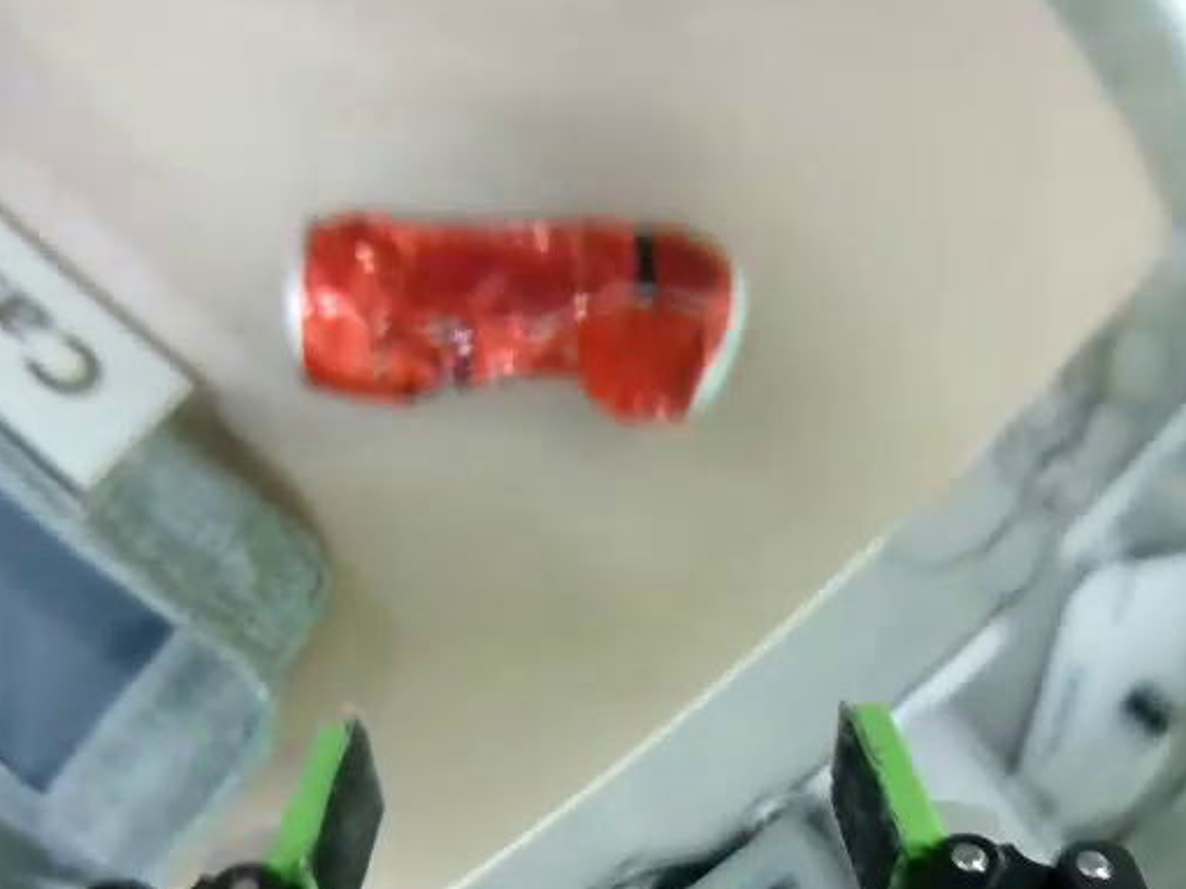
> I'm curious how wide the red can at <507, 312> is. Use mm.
46 mm
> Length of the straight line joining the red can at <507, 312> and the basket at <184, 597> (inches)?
4.6 in
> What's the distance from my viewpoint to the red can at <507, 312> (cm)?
22.7 cm
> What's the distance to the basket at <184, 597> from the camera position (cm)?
20.7 cm
